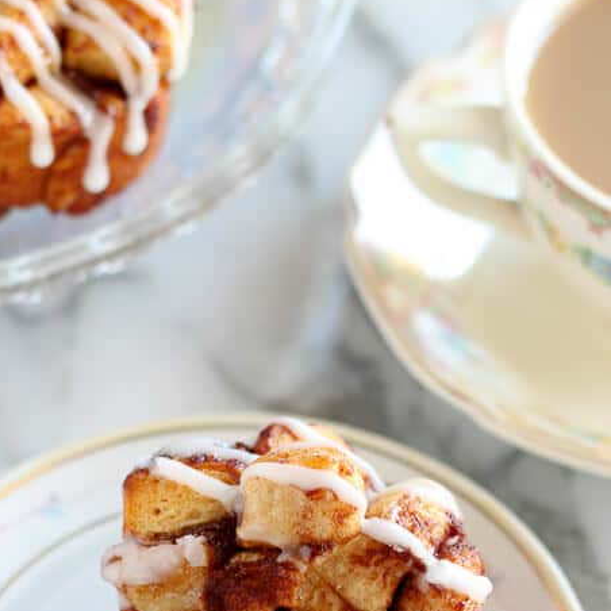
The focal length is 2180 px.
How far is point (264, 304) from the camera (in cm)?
57.3
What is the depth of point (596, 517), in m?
0.52
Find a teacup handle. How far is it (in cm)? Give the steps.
Pixel: (458, 131)
Endpoints: (402, 99), (525, 239)
Apparent size = √((525 − 402)² + (239 − 99)²) = 186 px
Real size ≈ 4.6 cm
Depth = focal length × real size ÷ apparent size = 2180 × 4.6 ÷ 186 = 53.9 cm
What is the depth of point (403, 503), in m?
0.44
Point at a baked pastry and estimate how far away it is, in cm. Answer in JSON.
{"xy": [302, 592], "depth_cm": 43.3}
